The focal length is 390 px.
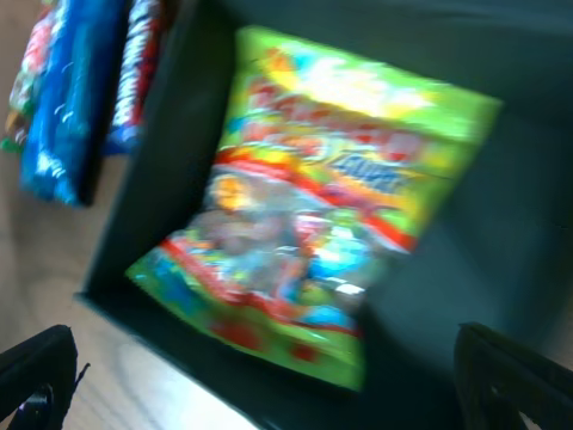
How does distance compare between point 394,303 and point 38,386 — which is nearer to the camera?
point 38,386

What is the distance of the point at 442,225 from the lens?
0.21 meters

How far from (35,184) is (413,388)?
0.30m

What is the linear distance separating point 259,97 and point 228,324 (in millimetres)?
136

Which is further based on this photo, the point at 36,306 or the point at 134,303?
the point at 36,306

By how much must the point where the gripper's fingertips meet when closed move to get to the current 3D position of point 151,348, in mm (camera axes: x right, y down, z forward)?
(-58, 29, 85)

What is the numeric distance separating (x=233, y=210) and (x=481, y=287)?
142mm

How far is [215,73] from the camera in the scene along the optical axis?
0.23 metres

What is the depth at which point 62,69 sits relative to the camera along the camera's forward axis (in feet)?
0.89

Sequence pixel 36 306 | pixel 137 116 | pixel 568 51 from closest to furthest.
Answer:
pixel 568 51 → pixel 137 116 → pixel 36 306

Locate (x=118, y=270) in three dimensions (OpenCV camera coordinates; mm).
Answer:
(-97, 32, 217)

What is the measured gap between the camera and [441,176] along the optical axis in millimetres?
208

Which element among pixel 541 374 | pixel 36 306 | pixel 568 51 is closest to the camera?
pixel 541 374

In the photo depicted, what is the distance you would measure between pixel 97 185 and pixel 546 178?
0.983 feet

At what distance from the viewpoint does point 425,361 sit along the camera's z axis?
0.21m

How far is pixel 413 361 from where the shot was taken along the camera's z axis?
21.5cm

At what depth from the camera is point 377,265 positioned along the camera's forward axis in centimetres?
21.4

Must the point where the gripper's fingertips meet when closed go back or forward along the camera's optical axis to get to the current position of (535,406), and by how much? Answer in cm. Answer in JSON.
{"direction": "back", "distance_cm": 2.3}

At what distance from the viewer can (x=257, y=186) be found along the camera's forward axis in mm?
229

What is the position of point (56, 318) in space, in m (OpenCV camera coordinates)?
(-0.191, 0.086, 0.308)

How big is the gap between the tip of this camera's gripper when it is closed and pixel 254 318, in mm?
124

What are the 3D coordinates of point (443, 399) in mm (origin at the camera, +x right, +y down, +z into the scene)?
(82, 97, 209)

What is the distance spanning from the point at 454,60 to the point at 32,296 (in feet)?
1.17

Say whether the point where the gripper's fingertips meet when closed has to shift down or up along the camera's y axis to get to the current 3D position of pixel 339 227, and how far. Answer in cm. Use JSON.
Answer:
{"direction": "up", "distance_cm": 2.8}

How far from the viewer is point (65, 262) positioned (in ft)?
1.01

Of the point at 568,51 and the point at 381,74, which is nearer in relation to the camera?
the point at 568,51
